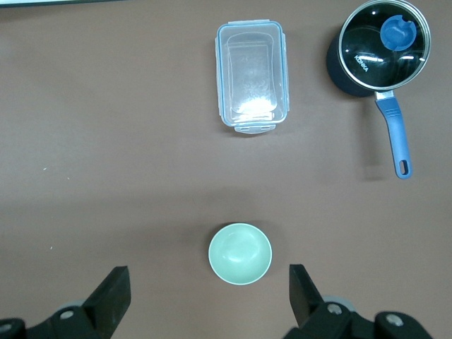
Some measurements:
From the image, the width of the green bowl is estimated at 137 mm.
